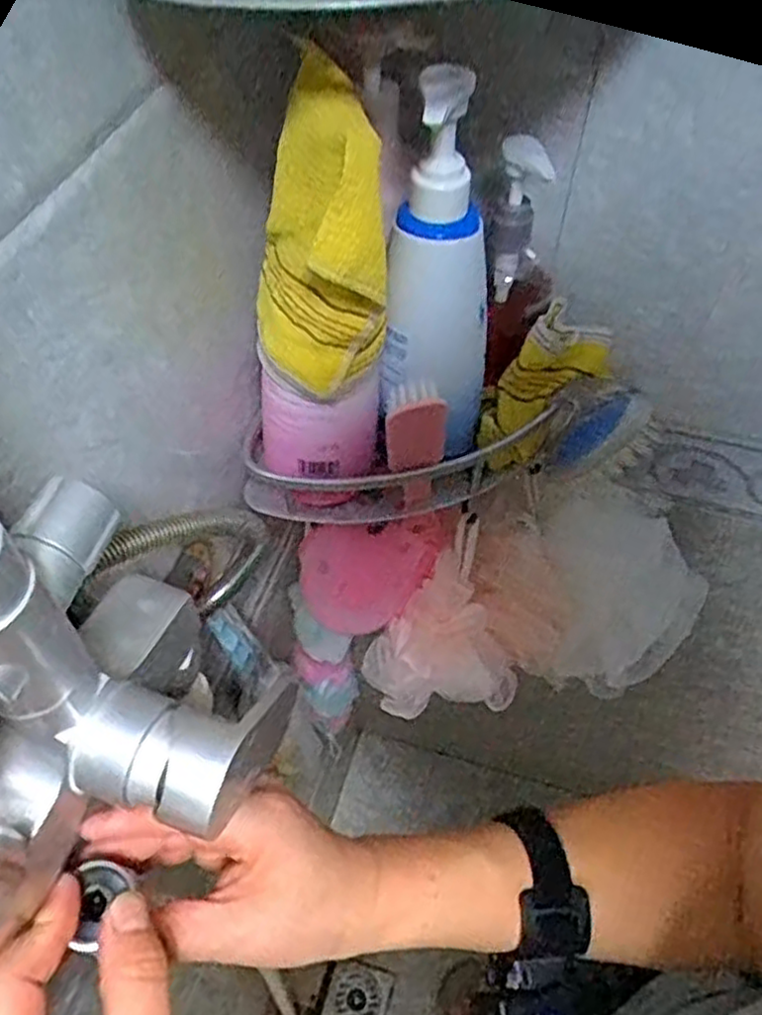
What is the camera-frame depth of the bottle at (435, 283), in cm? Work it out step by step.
Edges: (468, 67), (444, 457)
Actual span parallel to the image plane ≈ 20.6 cm
Span in pixels = √((468 - 444)² + (457 - 67)²) = 391 px
Focal length ≈ 720 px
Depth = focal length · actual span / span in pixels = 720 · 20.6 / 391 = 37.9 cm
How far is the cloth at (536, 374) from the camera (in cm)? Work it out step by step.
Edges: (593, 329), (488, 469)
Actual span parallel to the image plane ≈ 11.2 cm
Span in pixels = √((593 - 488)² + (469 - 329)²) = 175 px
Depth = focal length · actual span / span in pixels = 720 · 11.2 / 175 = 46.1 cm
